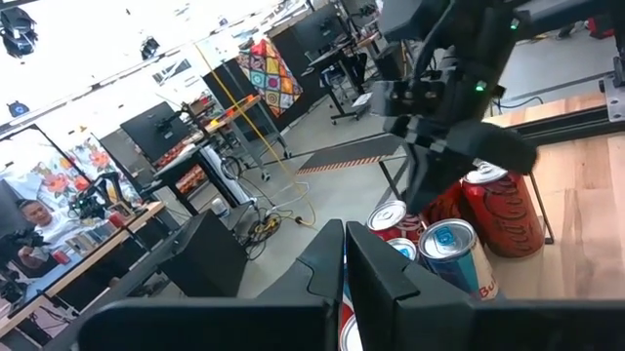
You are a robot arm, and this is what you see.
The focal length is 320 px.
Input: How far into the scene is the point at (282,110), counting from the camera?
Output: I'd say 574.9 cm.
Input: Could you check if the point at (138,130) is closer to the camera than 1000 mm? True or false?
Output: false
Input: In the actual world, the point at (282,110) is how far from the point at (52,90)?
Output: approx 325.8 cm
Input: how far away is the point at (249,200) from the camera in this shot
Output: Maybe 355.9 cm.
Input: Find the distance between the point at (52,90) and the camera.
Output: 357.1 cm from the camera.
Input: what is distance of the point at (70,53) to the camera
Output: The depth is 367.9 cm.
